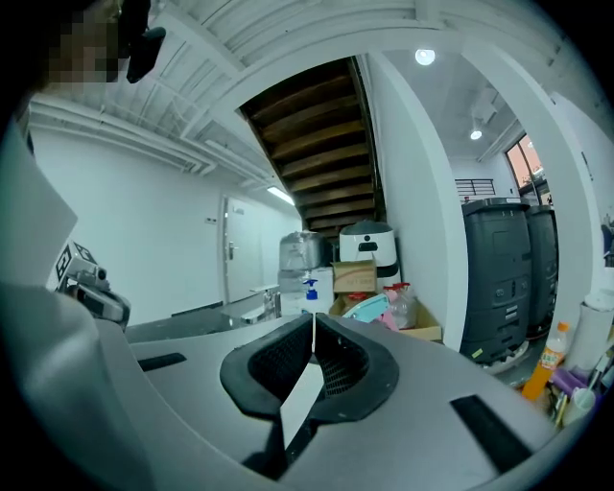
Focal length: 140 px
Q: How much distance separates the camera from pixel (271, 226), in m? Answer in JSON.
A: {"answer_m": 3.62}
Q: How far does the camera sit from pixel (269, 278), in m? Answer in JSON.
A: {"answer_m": 3.37}
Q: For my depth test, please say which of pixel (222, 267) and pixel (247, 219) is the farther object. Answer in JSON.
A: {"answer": "pixel (247, 219)"}
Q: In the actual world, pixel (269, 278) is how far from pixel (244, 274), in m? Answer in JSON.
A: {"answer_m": 0.77}
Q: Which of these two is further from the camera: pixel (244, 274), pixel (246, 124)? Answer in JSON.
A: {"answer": "pixel (244, 274)"}
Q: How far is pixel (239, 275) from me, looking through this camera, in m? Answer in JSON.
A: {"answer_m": 2.60}
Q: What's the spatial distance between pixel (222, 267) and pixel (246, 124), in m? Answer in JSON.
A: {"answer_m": 2.19}
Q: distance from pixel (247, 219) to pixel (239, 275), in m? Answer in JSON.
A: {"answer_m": 1.19}
